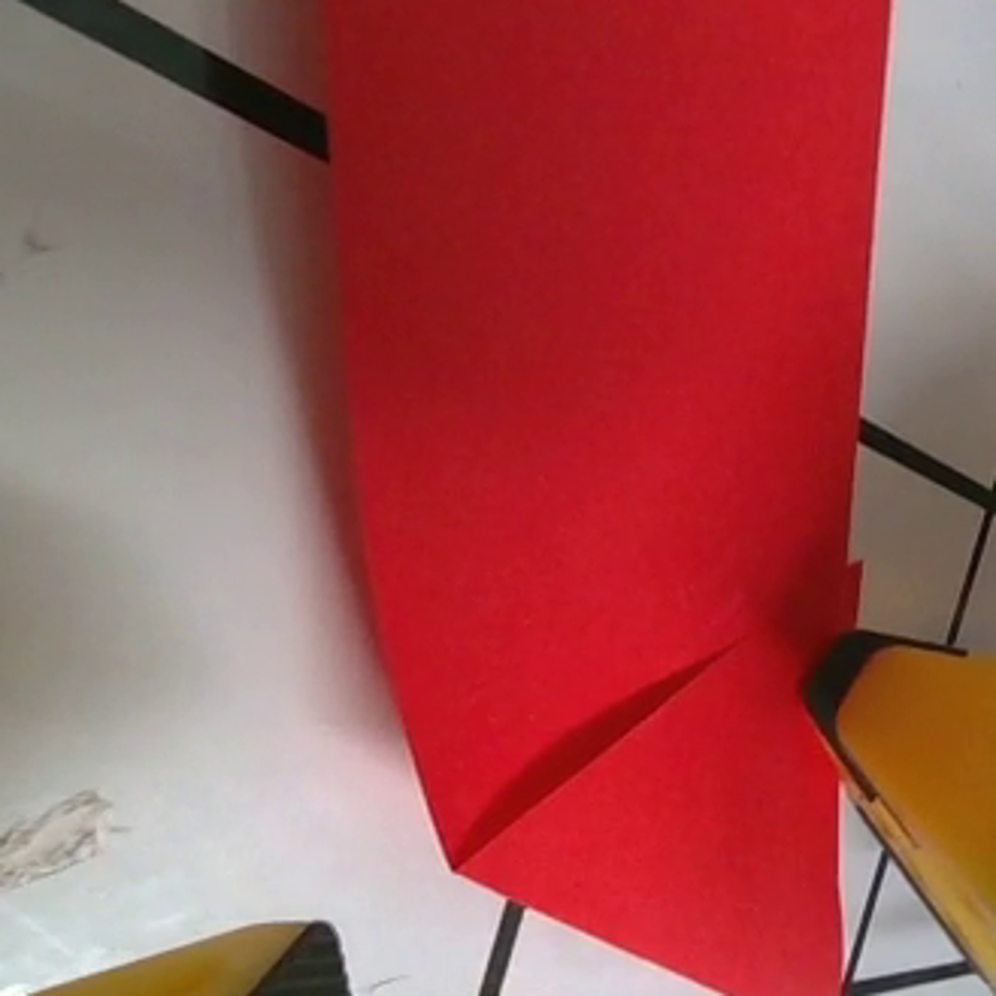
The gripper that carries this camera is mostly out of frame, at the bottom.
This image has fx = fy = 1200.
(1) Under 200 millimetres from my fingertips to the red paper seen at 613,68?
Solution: Yes.
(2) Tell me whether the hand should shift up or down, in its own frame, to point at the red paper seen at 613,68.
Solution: Up.
